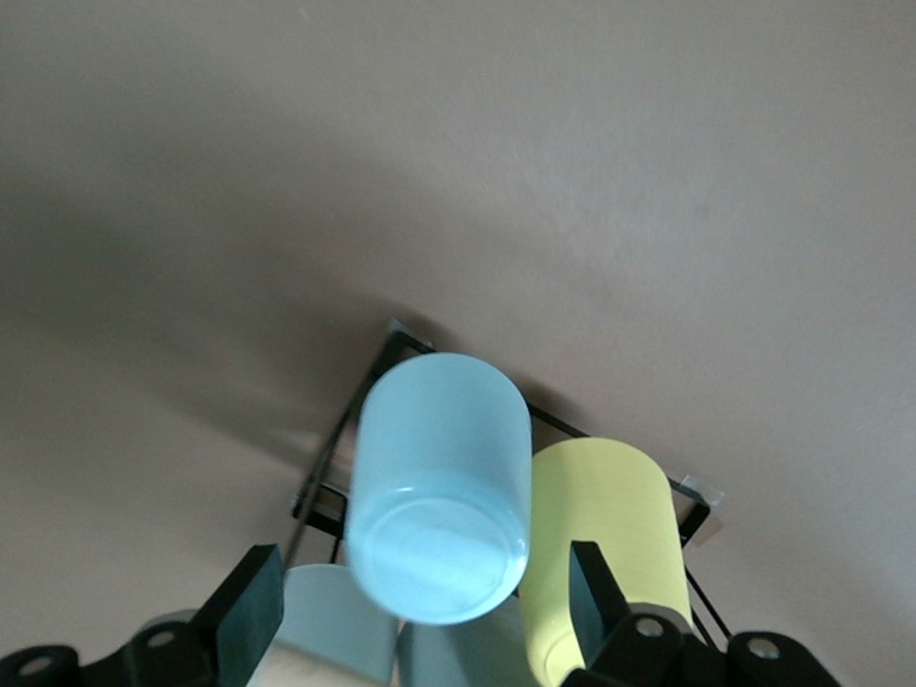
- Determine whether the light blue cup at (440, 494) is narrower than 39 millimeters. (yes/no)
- no
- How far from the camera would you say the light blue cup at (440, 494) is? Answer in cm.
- 16.8 centimeters
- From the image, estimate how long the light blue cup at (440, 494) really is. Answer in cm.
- 9.7 centimeters
